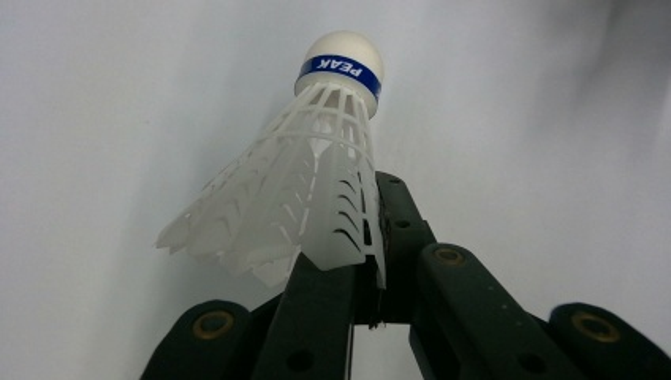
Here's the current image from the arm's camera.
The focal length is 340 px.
how far is the white plastic shuttlecock at (306, 190) from the spot at pixel (594, 290) in real life
In centimeters, please. Digits only.
17.5
How far does the spot at pixel (621, 124) lie from the point of view of this shot in centimeters? Digits only.
17.9
Work out whether the spot at pixel (108, 238) or the white plastic shuttlecock at (306, 190) is the more distant one.
spot at pixel (108, 238)
What's the camera's distance to the spot at pixel (622, 178) in centimeters? Digits only.
17.8
Compute the depth of the spot at pixel (27, 113) in camera coordinates. In centimeters, please. Digits only.
18.3
